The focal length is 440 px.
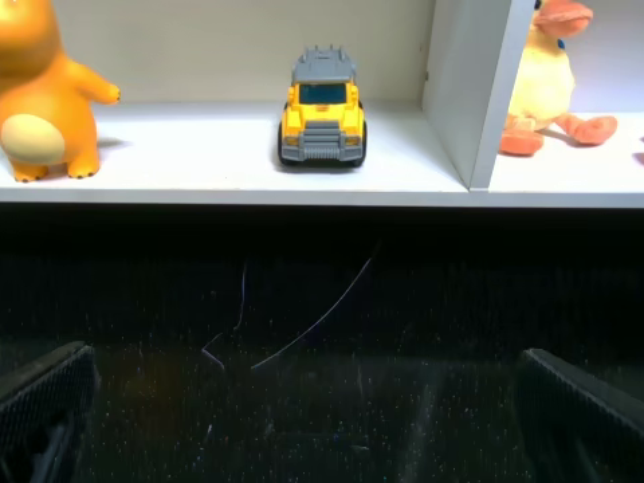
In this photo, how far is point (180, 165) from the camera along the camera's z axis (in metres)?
0.32

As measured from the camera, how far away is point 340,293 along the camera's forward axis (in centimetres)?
35.4

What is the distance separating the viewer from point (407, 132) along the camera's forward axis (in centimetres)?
38.4

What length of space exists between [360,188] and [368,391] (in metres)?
0.13

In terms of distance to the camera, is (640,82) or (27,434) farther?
(640,82)

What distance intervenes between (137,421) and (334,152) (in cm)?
21.3

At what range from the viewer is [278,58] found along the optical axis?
43.1 centimetres

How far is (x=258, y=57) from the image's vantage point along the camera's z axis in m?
0.43

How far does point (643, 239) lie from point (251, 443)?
1.327 feet

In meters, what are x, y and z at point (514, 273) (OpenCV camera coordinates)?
(0.161, 0.027, 0.383)

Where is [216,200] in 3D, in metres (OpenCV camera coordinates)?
(-0.072, -0.028, 0.290)

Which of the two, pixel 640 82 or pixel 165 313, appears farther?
pixel 640 82

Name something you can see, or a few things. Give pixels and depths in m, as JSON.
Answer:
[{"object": "white shelf", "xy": [193, 169], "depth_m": 0.312}]

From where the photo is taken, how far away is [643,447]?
0.07 metres

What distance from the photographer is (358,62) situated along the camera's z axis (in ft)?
1.43

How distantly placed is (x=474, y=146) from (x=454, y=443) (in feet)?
0.60

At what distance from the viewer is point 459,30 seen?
333mm
